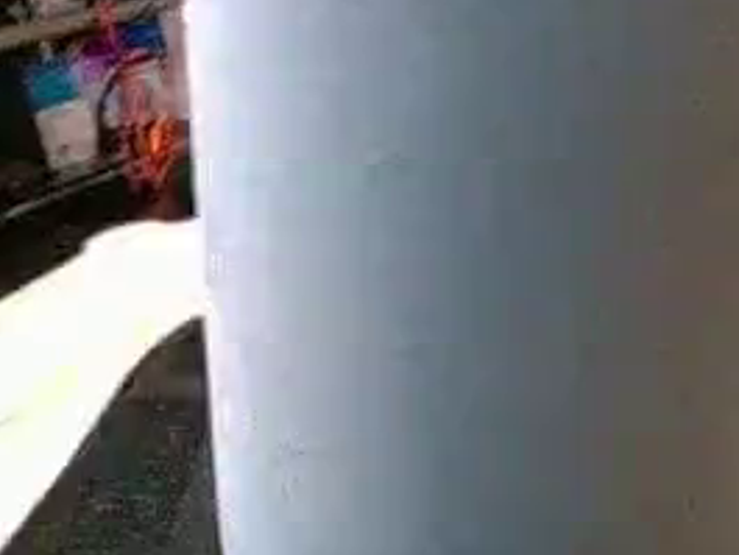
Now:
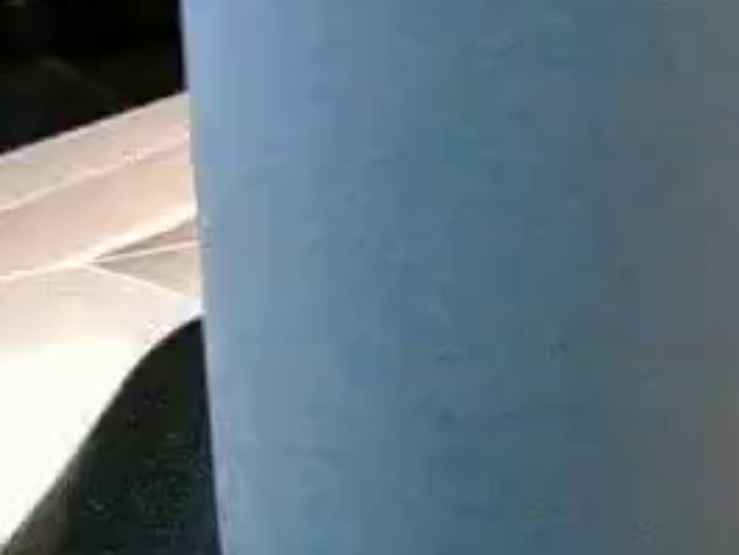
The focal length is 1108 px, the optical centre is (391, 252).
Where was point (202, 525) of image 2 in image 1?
on the gripper
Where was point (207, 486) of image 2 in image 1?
on the gripper
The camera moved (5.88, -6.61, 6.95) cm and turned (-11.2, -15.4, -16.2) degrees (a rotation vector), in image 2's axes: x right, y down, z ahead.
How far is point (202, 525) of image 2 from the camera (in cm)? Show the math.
In image 1: it moves with the camera, so can't triangulate
Depth ≈ 7.5 cm
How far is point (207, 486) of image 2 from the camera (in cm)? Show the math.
In image 1: it moves with the camera, so can't triangulate
Depth ≈ 7.9 cm
